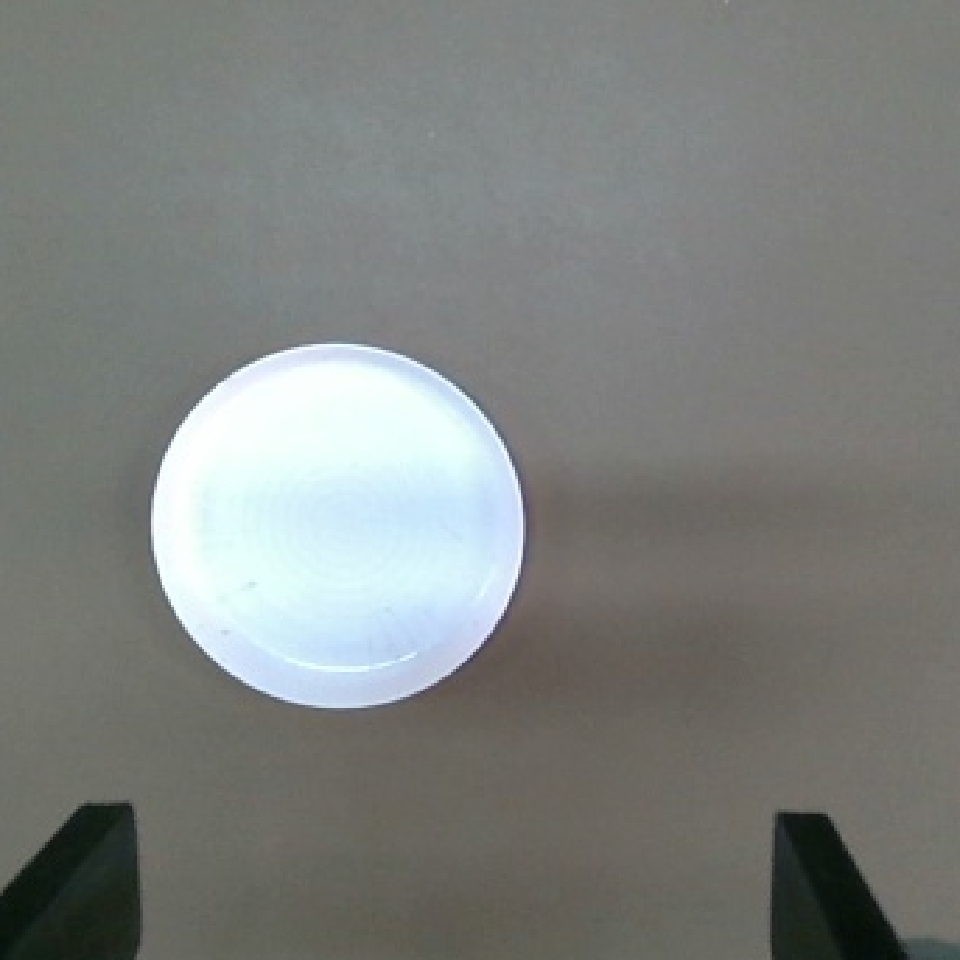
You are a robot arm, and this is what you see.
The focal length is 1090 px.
Looking at the picture, what's the actual width of the empty pale pink plate at (x=340, y=521), in cm? Format: JSON
Answer: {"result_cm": 18.7}
So how far away from us is the empty pale pink plate at (x=340, y=521) in this picture, in cm? Format: JSON
Answer: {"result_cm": 55.3}
